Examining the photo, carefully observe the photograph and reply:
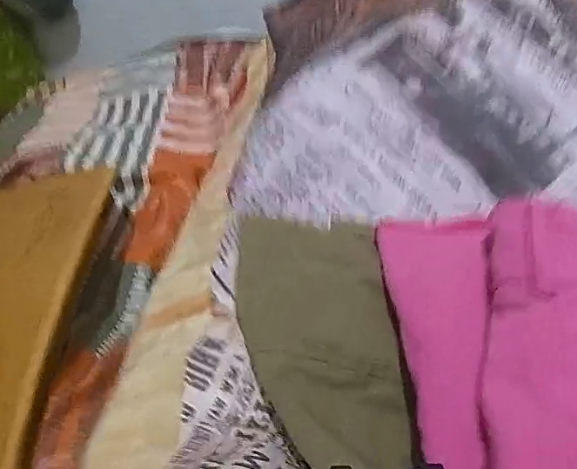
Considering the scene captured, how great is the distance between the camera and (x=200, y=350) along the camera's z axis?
28.1 cm

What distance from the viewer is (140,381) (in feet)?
0.92

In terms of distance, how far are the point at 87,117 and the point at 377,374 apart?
56.9 centimetres

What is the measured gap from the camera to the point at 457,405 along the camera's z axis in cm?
16.7

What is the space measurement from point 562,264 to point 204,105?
52.2 centimetres

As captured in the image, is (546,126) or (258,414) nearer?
(258,414)

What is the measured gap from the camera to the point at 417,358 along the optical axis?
0.622 feet

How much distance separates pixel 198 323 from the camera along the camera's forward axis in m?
0.30

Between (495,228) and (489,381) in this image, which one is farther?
(495,228)

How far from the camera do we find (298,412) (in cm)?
19.4

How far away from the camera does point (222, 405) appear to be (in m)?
0.25

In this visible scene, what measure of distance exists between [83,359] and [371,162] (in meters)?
0.25

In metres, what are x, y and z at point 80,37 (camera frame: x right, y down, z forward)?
(-0.553, -0.532, 1.273)

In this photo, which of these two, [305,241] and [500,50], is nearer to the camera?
[305,241]

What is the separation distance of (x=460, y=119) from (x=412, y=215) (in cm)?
9.5

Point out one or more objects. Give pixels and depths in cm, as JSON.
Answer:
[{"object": "newspaper-print cover", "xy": [347, 154], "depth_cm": 33.8}]

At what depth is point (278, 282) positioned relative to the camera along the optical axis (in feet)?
0.75

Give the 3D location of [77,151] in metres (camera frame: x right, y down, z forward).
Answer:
(-0.247, -0.104, 0.590)
